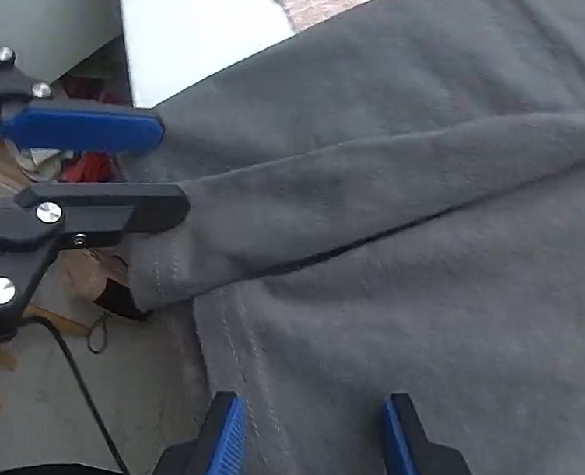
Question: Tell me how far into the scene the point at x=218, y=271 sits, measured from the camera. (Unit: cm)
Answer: It's about 13 cm away.

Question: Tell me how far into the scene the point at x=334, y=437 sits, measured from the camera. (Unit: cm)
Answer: It's about 11 cm away.

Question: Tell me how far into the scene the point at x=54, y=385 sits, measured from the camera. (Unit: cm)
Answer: It's about 102 cm away.

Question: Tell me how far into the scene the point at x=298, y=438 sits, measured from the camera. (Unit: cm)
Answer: It's about 12 cm away.

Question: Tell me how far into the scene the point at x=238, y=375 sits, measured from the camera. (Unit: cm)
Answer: It's about 12 cm away.

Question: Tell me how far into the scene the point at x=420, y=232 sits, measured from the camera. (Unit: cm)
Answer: It's about 12 cm away.

